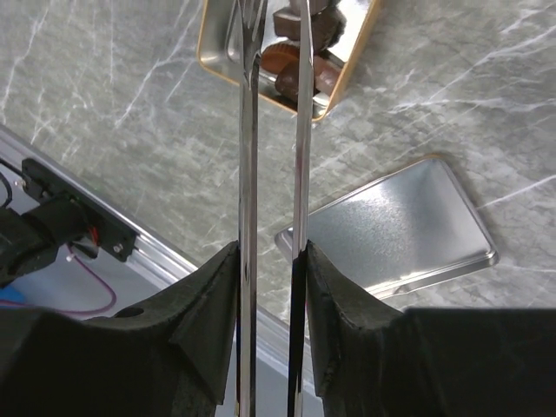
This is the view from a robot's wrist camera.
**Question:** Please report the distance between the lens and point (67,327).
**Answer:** 3.8cm

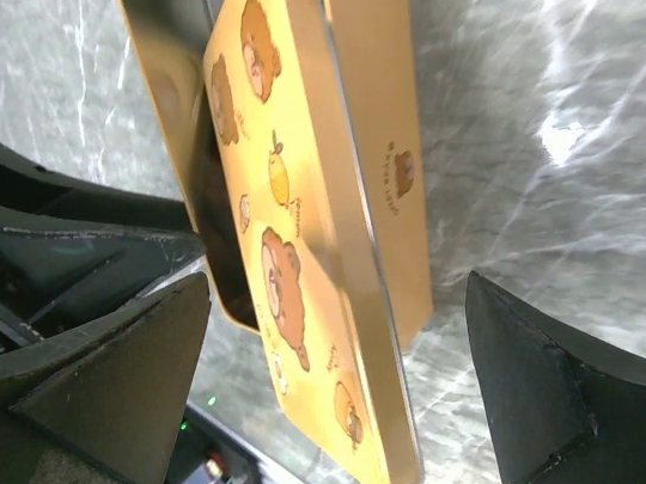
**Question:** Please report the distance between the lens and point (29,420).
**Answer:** 7.2cm

